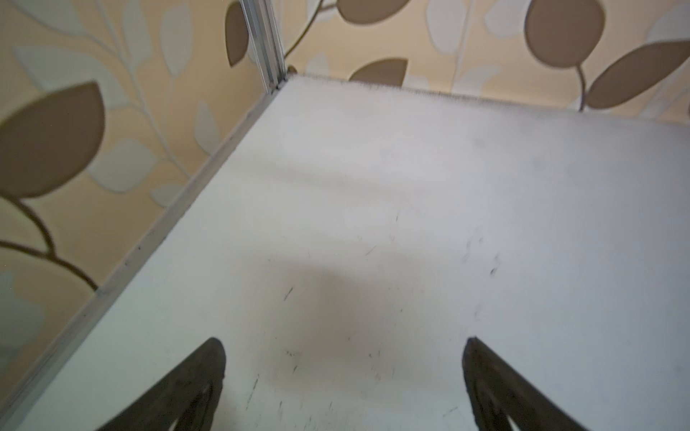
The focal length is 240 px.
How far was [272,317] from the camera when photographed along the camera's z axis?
201 millimetres

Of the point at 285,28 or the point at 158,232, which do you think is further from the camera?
the point at 285,28

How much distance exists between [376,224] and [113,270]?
0.29 metres

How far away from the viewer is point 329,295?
0.689ft

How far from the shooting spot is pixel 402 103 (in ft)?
1.22

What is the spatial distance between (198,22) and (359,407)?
0.43 metres

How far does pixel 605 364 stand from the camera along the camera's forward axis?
177 mm

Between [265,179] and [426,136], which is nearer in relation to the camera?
[265,179]

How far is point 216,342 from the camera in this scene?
0.09m

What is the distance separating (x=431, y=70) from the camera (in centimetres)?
39.2

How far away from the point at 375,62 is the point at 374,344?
40.3cm

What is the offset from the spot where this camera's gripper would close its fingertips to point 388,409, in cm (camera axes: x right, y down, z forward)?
(3.1, 7.5, 7.2)

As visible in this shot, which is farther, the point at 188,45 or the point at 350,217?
the point at 188,45

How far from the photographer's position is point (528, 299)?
0.669ft

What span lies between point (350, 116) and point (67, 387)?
1.242 ft

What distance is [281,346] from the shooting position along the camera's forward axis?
0.19 metres

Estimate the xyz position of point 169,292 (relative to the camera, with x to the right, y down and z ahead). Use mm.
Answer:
(-156, 65, 214)

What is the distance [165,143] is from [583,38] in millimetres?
551

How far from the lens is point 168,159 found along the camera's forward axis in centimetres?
30.7

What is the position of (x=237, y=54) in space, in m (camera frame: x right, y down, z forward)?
(-0.173, -0.243, 0.388)

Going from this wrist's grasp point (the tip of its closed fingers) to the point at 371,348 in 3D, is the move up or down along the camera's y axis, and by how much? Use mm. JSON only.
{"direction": "down", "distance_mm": 46}

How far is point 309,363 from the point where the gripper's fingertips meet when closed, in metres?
0.11

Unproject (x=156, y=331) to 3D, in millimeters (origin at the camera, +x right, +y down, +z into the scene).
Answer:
(-155, 90, 197)

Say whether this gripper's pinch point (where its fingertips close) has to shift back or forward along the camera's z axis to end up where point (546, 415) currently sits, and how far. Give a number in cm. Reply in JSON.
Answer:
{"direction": "back", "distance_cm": 3.5}

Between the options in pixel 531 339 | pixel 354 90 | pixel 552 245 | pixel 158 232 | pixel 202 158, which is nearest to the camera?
pixel 531 339

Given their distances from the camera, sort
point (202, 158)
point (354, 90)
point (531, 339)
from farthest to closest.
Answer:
point (354, 90) → point (202, 158) → point (531, 339)

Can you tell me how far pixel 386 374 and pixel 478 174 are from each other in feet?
0.75
